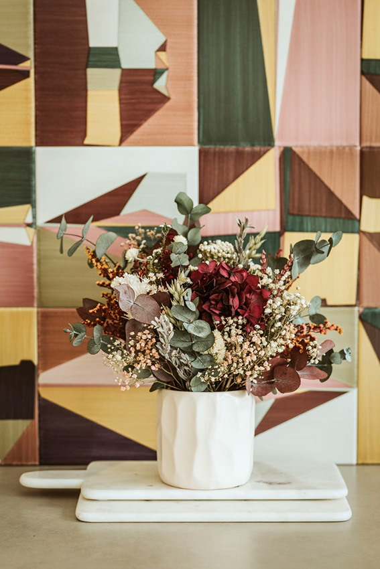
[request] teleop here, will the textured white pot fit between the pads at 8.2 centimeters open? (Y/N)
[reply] N
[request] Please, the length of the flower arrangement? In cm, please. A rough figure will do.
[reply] 38 centimeters
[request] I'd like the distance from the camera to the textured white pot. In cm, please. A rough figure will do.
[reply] 105 centimeters
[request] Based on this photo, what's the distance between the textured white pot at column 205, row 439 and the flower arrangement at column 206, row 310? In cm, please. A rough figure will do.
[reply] 17 centimeters
